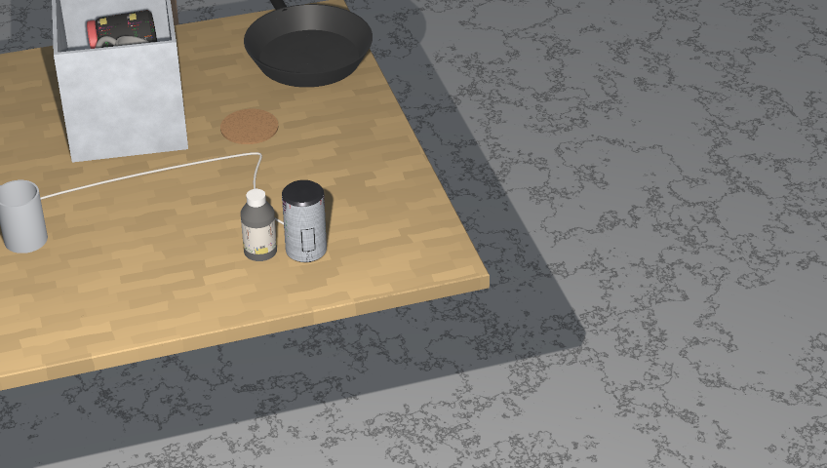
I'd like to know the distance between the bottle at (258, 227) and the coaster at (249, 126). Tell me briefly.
Somewhere around 0.37 m.
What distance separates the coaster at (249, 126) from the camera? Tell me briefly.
The camera is 2.87 m from the coaster at (249, 126).
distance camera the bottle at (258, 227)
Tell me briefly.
Somewhere near 2.55 m.
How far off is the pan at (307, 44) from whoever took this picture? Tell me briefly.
I'd say 3.07 m.
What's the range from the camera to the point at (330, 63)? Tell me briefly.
Looks like 3.02 m.
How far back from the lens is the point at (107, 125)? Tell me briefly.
It's 2.76 m away.
